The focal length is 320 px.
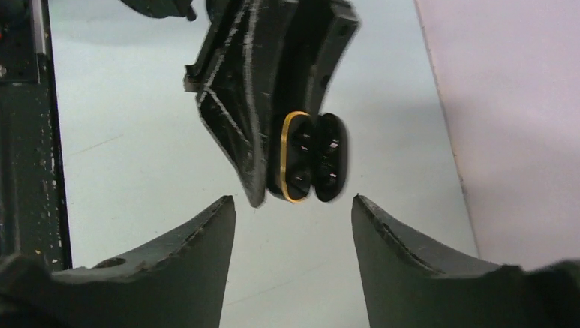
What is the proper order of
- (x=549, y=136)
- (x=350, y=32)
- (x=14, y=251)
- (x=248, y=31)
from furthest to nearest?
(x=549, y=136)
(x=14, y=251)
(x=350, y=32)
(x=248, y=31)

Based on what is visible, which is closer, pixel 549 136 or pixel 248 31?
pixel 248 31

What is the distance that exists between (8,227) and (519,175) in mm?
791

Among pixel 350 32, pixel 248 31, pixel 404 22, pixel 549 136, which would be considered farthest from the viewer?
pixel 404 22

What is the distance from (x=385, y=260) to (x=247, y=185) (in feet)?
0.407

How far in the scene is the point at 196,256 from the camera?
0.292 feet

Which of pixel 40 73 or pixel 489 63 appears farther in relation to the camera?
pixel 489 63

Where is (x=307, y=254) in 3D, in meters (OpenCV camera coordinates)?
(0.028, 0.146, 0.521)

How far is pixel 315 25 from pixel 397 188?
0.486m

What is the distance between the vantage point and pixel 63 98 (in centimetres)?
43.1

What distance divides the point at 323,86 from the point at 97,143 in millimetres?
363

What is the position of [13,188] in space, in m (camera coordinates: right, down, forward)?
(-0.333, 0.030, 0.391)

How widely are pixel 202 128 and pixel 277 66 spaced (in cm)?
33.7

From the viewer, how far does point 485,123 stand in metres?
0.639

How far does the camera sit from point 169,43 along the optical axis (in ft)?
1.645

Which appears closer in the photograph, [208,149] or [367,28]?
[208,149]

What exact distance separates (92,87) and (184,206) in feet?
0.681

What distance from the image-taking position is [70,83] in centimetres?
43.8

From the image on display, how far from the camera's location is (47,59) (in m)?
0.433

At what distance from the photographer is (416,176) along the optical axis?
2.111 feet

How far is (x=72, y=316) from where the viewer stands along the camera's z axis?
0.045 m

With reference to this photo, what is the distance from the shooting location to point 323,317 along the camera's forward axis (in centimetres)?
51.1

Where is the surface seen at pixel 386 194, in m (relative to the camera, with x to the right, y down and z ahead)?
(0.181, 0.057, 0.606)
